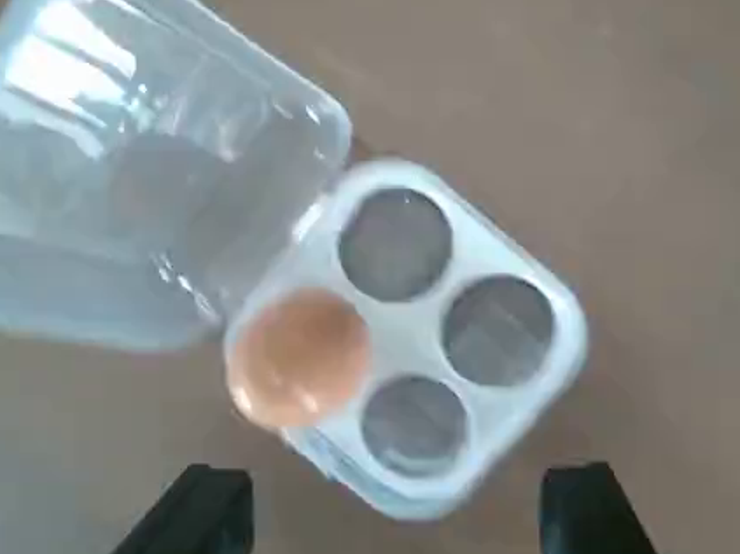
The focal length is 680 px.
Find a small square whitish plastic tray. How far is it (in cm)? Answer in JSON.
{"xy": [476, 327], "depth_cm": 26.2}
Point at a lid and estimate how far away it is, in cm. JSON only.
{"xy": [107, 179], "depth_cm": 20.2}
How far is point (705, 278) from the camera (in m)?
0.256
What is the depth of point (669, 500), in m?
0.268
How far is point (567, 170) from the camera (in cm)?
25.5
